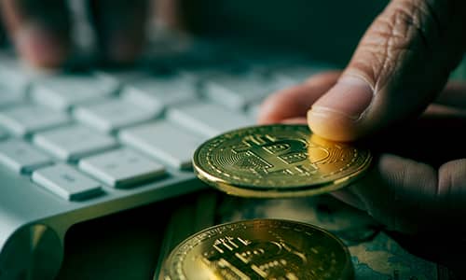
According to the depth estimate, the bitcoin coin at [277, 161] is 7.9 inches from the camera.
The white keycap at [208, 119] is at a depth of 10.2 inches.
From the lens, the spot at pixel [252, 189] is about 7.2 inches away.
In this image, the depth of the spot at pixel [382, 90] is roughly 8.3 inches.
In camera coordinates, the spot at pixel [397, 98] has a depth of 8.3 inches.
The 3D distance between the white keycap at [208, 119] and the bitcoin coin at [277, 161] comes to 2.5 inches.
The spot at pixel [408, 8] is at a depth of 8.8 inches.
